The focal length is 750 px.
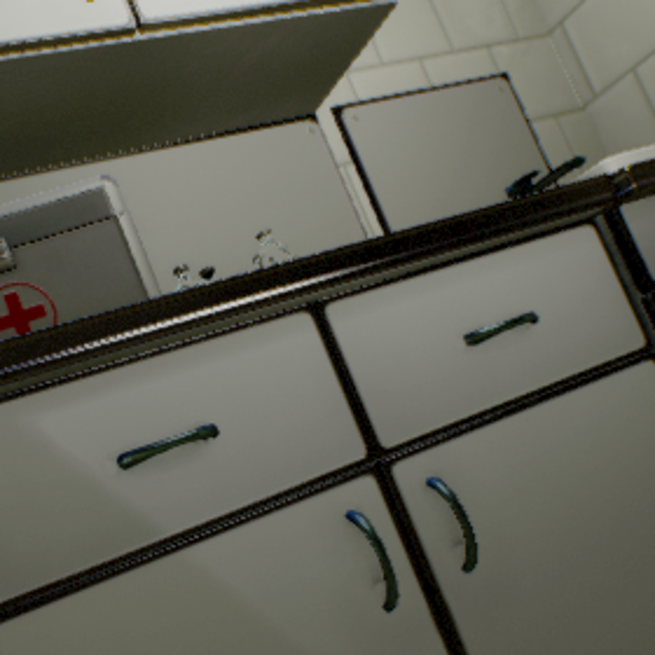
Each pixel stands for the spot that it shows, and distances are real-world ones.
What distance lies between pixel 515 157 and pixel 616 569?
1.35m

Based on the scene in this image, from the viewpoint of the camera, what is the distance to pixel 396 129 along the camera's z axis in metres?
2.15

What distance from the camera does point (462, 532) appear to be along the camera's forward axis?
45.6 inches

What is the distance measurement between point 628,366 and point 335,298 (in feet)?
1.83

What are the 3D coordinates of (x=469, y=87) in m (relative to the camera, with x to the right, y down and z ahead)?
(0.36, -0.65, 2.32)

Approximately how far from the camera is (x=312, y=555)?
3.38 feet

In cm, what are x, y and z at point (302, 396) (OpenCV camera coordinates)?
(-4, 10, 111)

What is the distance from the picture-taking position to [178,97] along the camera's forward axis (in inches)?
65.2

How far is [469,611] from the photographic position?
1.12 m

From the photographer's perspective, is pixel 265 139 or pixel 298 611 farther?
pixel 265 139

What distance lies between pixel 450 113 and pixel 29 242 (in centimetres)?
143

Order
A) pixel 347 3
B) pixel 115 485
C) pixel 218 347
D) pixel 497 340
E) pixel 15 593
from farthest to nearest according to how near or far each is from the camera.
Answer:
pixel 347 3 → pixel 497 340 → pixel 218 347 → pixel 115 485 → pixel 15 593

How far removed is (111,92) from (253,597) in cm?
105

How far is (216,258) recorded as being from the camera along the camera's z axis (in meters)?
1.78

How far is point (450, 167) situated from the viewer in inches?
86.4

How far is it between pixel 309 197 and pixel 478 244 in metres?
0.75

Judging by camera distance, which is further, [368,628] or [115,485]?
[368,628]

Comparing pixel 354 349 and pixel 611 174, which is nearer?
pixel 354 349

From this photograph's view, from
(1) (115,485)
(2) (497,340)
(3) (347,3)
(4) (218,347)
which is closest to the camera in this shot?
(1) (115,485)

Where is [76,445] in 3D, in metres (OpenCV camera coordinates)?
(-0.33, 0.15, 0.92)

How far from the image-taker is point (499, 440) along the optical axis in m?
1.24

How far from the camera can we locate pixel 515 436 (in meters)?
1.26

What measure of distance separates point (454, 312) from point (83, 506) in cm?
68
